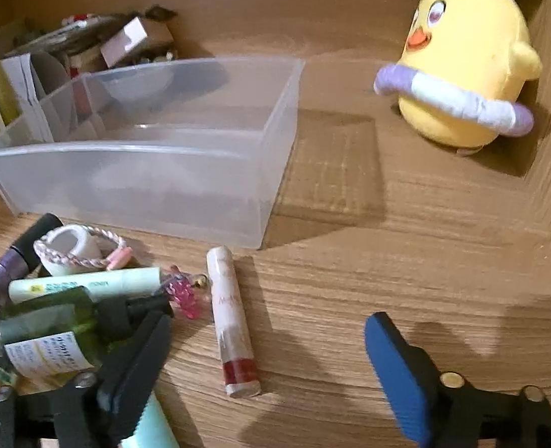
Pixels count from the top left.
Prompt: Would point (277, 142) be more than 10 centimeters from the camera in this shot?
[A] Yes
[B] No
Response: A

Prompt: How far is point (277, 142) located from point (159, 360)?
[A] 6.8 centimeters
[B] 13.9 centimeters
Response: B

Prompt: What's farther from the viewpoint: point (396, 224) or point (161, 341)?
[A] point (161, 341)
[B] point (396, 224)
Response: B

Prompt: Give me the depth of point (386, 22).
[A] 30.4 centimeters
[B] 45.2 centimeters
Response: A

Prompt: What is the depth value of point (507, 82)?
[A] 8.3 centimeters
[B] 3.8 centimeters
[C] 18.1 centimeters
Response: C

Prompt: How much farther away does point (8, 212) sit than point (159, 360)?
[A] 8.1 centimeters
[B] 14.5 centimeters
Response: B

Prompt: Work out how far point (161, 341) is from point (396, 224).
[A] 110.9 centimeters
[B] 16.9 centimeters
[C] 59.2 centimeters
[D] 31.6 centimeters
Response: B

